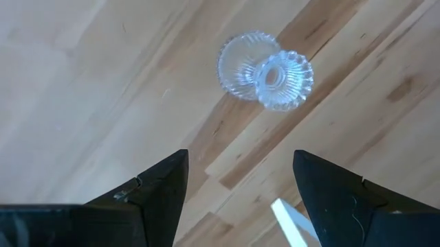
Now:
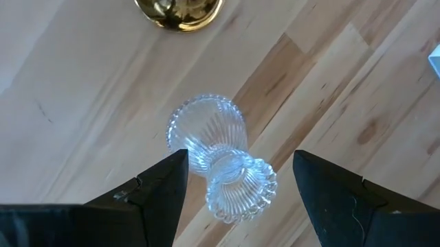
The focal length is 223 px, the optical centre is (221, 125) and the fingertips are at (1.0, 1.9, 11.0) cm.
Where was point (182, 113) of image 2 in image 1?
[227, 48]
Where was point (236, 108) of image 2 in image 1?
[278, 46]
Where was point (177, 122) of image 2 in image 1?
[224, 56]
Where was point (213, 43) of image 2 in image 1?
out of view
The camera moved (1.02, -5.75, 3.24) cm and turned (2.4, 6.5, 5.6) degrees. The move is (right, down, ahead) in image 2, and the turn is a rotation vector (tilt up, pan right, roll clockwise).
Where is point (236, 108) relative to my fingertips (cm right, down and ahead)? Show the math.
Same point in image 1: (278, 46)
Lens distortion: small
Without the rotation = (278, 46) rotated by (-2.4, -6.5, -5.6) degrees = (244, 54)
Shift in y = 54 − 108 = -54 px
Pixels from centre = 54 − 125 = -71 px
Depth = (focal length × move down − pixels from centre × move ahead) ÷ shift = (223 × (-5.75) − (-71) × 3.24) ÷ (-54) = (-1282.25 − (-230.04)) ÷ (-54) = -1052.21 ÷ (-54) = 19.5 cm
Right of the camera = (x − centre x) × depth ÷ focal length = (236 − 221) × 19.5 ÷ 223 = 1.3 cm
Down from the camera = (y − centre y) × depth ÷ focal length = (108 − 125) × 19.5 ÷ 223 = -1.5 cm
Offset = (right, down, depth) − fingertips = (1.3, -1.5, 19.5) − (1.0, 1.9, 11.0) = (0.3, -3.4, 8.5) cm
Would the fingertips close on that exact spot? no
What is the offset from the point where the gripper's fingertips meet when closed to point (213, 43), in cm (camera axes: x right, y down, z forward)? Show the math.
Same point in image 1: out of view, so can't triangulate
Depth ≈ 17.6 cm
Right of the camera = (x − centre x) × depth ÷ focal length = (213 − 221) × 17.6 ÷ 223 = -0.6 cm
Down from the camera = (y − centre y) × depth ÷ focal length = (43 − 125) × 17.6 ÷ 223 = -6.5 cm
Offset = (right, down, depth) − fingertips = (-0.6, -6.5, 17.6) − (1.0, 1.9, 11.0) = (-1.6, -8.4, 6.6) cm
Would the fingertips close on that exact spot? no
